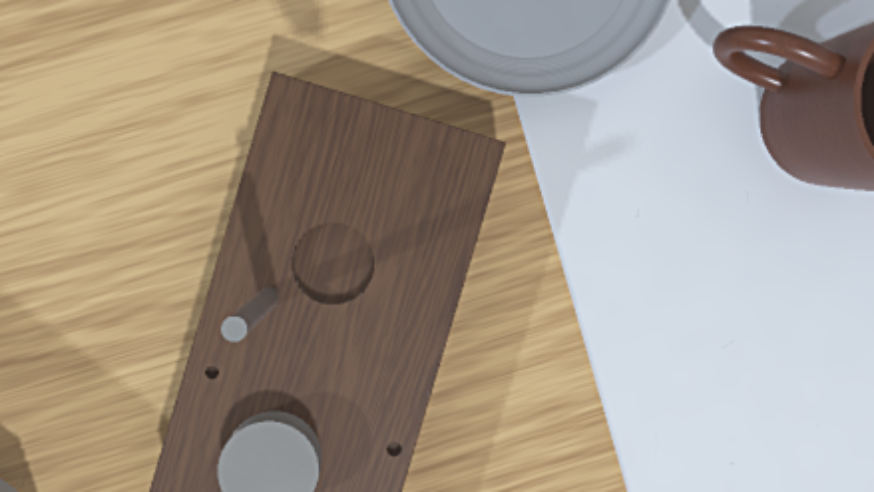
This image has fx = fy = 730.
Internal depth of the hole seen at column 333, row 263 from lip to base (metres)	0.005
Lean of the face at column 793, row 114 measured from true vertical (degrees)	2
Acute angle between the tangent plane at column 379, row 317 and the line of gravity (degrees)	90
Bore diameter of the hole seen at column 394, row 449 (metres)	0.006
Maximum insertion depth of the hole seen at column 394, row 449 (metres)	0.004
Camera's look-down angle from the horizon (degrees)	84
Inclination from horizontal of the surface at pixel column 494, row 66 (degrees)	23
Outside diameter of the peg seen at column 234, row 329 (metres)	0.008
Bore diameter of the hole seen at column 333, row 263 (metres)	0.035
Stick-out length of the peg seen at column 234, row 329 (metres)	0.066
